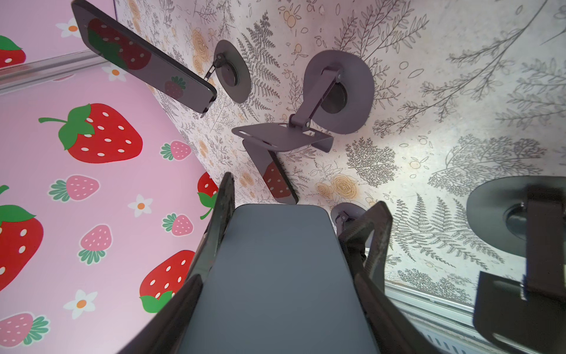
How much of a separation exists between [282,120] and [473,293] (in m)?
0.316

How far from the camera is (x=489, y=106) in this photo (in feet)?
0.476

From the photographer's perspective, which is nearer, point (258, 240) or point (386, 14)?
point (258, 240)

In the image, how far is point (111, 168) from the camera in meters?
0.588

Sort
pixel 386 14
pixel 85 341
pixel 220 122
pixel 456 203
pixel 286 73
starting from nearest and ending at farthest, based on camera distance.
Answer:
pixel 386 14 → pixel 456 203 → pixel 286 73 → pixel 220 122 → pixel 85 341

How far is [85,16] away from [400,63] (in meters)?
0.305

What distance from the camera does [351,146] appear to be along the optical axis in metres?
0.242

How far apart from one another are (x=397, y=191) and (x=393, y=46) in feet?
0.470

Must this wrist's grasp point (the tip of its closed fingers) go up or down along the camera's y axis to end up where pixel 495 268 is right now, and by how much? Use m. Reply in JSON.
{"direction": "down", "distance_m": 0.040}

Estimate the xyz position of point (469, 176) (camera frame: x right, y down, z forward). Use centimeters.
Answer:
(16.9, 0.2, 17.6)

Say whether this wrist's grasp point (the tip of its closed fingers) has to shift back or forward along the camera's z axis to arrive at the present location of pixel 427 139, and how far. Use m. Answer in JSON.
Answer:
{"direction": "forward", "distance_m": 0.088}

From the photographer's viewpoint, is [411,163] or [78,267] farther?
[78,267]

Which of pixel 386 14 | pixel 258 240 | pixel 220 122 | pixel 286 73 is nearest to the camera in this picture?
pixel 258 240

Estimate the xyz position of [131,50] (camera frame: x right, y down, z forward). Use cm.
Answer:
(-16.8, -13.1, 22.5)

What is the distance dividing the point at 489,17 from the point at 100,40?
350mm

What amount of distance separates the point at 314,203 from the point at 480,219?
0.212 meters

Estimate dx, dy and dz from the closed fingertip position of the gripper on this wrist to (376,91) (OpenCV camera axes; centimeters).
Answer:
(9.2, -12.4, 9.5)

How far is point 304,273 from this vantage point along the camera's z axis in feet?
0.305

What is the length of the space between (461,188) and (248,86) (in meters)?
0.286

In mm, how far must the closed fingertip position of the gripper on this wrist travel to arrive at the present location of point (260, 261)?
15

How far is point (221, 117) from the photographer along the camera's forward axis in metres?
0.415

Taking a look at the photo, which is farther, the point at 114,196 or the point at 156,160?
the point at 156,160

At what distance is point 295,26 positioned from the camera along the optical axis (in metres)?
0.208

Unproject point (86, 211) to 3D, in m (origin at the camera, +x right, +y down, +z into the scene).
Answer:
(-0.532, 0.097, 0.545)

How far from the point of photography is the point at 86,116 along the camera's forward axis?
22.57 inches

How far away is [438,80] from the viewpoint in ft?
0.511

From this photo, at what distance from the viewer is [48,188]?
512mm
